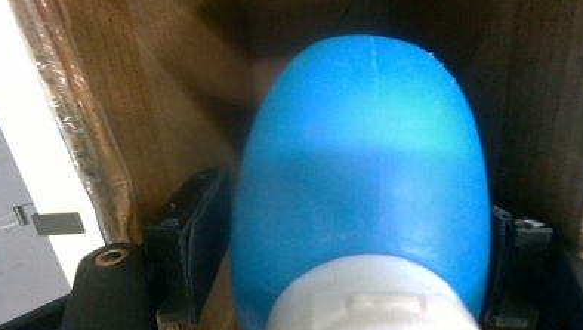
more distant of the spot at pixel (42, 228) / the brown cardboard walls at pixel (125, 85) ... spot at pixel (42, 228)
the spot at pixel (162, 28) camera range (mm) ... 93
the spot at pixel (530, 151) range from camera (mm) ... 74
